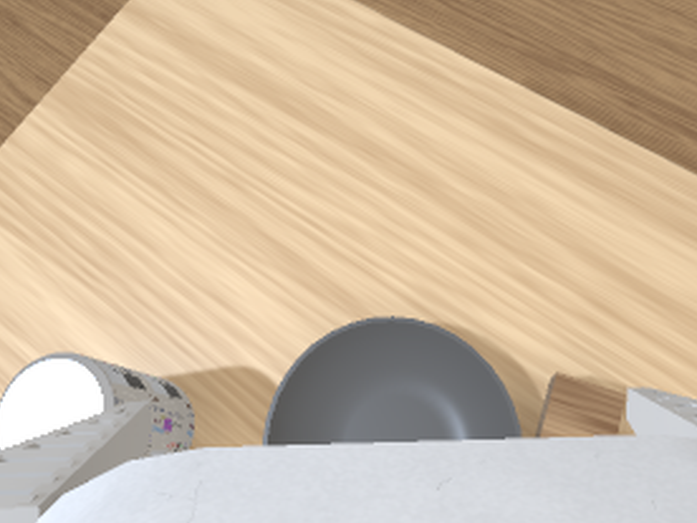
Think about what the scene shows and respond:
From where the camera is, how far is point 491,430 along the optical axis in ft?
1.410

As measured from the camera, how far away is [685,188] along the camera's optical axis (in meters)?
0.466

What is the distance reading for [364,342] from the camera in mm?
452

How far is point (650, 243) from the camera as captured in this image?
1.509 feet

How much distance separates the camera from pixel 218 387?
480 mm

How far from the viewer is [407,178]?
19.67 inches

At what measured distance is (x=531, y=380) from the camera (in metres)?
0.449

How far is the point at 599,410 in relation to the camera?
40.2cm

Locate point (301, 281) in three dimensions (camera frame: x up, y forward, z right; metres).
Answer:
(-0.014, 0.491, -0.032)

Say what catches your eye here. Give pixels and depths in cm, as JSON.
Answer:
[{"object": "can", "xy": [87, 392], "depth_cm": 36.5}, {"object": "block", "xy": [579, 410], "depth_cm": 40.4}]
